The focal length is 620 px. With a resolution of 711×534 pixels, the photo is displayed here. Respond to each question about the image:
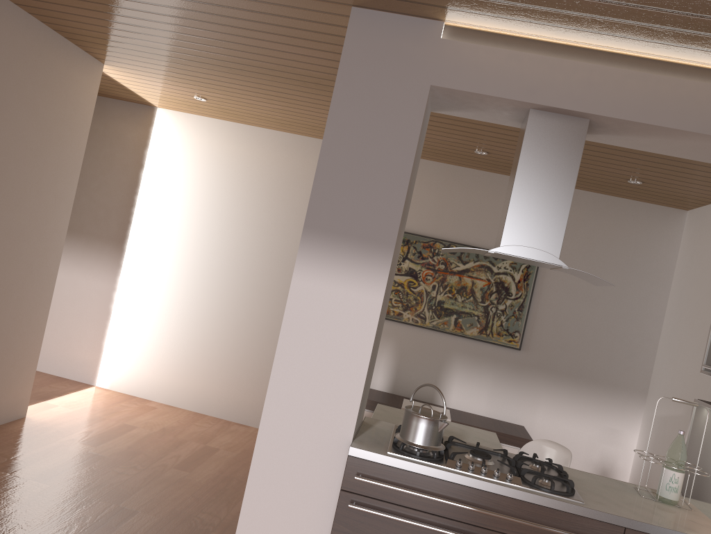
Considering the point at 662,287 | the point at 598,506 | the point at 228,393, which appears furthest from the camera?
the point at 228,393

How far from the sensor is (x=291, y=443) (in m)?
2.60

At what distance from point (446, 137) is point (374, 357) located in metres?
2.26

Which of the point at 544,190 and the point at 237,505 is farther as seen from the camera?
the point at 237,505

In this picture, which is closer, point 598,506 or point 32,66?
point 598,506

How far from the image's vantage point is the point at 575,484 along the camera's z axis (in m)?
2.68

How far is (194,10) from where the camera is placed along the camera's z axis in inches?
122

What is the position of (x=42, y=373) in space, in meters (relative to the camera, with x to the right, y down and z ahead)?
(-2.97, 1.01, 5.84)

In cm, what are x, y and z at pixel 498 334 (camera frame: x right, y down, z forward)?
(124, 58, 537)

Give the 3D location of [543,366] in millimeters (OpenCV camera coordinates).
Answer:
(1625, 862, 5328)

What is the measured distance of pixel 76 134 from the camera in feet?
14.6

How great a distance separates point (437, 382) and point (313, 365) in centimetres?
303

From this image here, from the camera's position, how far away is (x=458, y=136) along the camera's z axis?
4.43 metres

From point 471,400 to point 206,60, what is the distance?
3487mm

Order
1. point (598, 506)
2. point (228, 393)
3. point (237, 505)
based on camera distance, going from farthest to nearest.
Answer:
point (228, 393), point (237, 505), point (598, 506)

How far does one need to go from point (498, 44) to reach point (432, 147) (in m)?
2.40

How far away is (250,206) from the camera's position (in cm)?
570

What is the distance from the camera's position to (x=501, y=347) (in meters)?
5.38

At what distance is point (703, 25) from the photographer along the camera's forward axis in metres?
2.15

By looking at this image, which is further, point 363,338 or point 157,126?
point 157,126

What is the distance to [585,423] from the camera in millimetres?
5269

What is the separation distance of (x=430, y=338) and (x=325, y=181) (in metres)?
3.11

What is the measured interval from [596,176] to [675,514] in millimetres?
2815
